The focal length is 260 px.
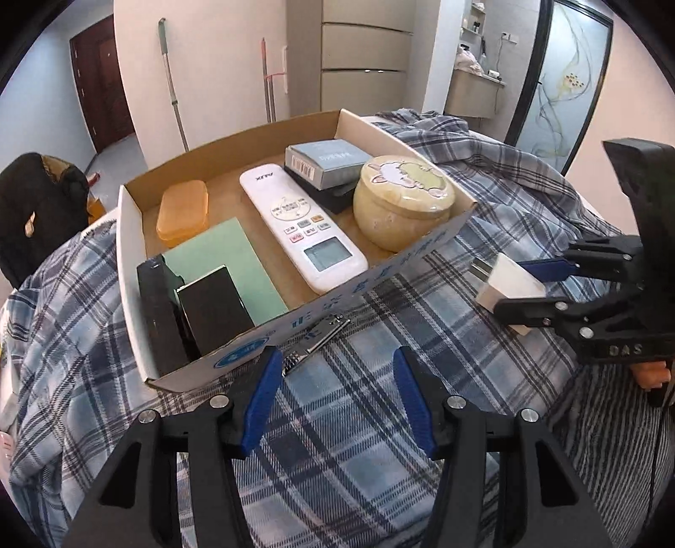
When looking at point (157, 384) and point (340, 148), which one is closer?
point (157, 384)

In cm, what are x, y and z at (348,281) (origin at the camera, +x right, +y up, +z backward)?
(0.6, 0.1, -12.6)

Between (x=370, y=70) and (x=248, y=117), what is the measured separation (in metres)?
0.765

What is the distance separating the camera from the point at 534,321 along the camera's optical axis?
122 mm

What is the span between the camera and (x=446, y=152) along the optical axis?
0.274 m

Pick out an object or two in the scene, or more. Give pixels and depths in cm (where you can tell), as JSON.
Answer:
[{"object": "metal nail clipper", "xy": [317, 342], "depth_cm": 14.7}, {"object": "blue-grey carton", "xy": [327, 162], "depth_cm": 17.8}, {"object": "orange case", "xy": [184, 211], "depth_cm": 17.0}, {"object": "round yellow tin", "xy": [401, 207], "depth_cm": 15.0}, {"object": "white remote", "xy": [302, 228], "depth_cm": 17.1}, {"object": "open cardboard box", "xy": [380, 278]}]

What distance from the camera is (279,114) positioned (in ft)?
4.401

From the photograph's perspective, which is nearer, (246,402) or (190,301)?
(246,402)

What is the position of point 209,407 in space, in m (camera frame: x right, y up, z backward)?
(-0.041, -0.039, -0.069)

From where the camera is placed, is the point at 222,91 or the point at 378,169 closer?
the point at 378,169

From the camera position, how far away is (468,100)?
1415mm

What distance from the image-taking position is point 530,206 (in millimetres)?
256

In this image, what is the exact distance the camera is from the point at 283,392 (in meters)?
0.129

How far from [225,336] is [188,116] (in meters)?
1.547

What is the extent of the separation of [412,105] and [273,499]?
1.934 metres

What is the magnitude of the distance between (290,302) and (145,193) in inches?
6.82

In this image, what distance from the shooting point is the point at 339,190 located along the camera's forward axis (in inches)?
7.54

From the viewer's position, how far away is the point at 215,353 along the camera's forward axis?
0.331 ft
